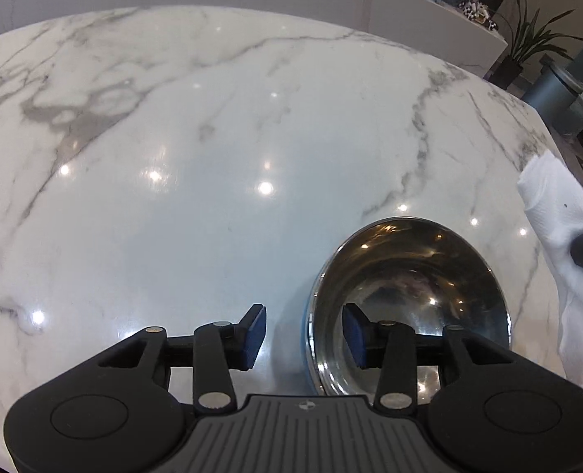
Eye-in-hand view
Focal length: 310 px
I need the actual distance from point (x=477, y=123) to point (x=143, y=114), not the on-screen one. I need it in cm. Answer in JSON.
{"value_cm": 42.0}
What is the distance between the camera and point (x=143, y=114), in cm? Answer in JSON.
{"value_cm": 24.4}
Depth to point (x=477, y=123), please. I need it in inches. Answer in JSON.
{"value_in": 14.2}
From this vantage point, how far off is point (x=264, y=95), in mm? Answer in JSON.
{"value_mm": 282}
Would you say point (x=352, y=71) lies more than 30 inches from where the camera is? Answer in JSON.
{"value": false}
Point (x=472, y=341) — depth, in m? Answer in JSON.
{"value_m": 0.081}
